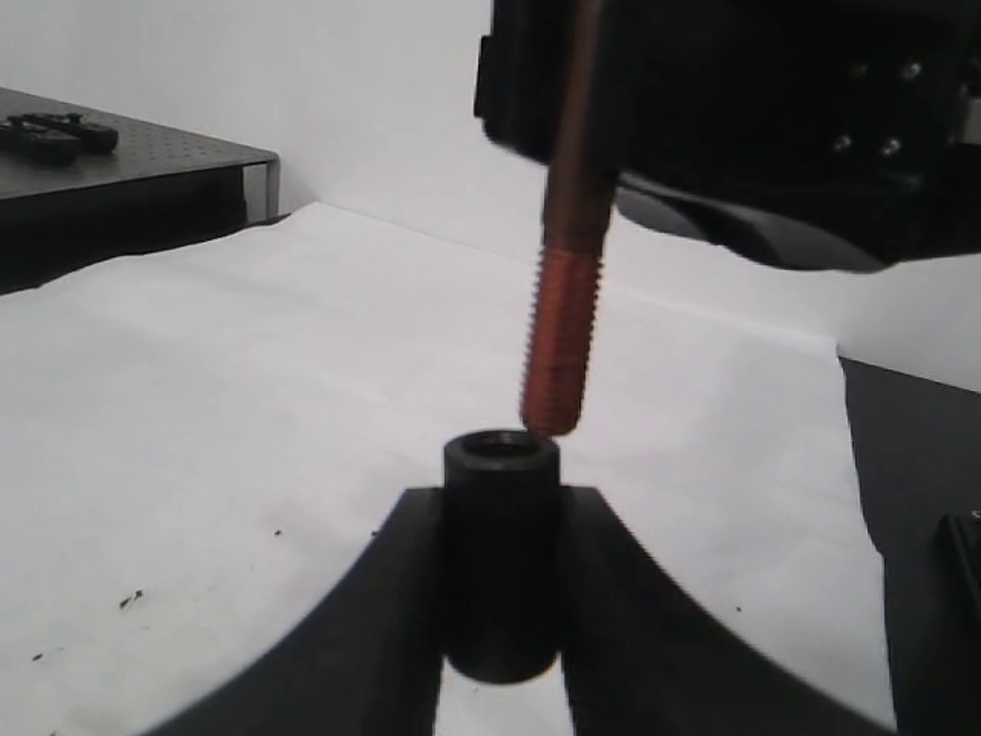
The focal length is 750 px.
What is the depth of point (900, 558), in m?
0.408
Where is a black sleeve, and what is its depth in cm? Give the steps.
Position in the image: (501, 554)
Edges: (495, 684), (502, 430)
Apparent size = √((502 − 495)² + (684 − 430)²) = 254 px
True size ≈ 3.6 cm
Distance from the camera = focal length × true size / apparent size = 750 × 3.6 / 254 = 10.6 cm
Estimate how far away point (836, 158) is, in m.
0.129
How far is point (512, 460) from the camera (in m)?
0.106
